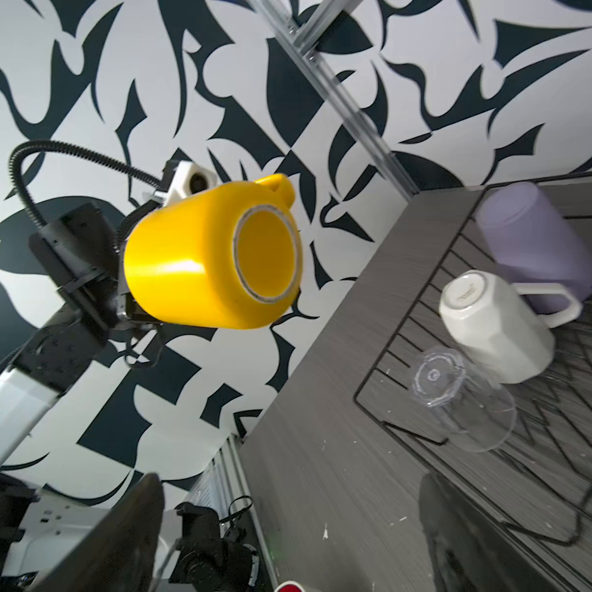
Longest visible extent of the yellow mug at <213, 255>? 0.121 m
